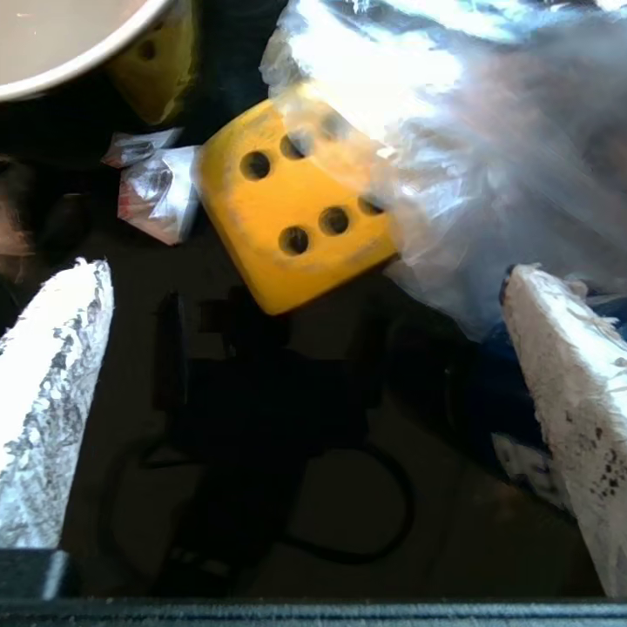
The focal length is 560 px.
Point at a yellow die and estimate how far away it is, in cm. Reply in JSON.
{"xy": [294, 208], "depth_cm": 15.1}
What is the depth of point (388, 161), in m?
0.150
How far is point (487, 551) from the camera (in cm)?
19.7
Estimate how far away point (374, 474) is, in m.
0.199
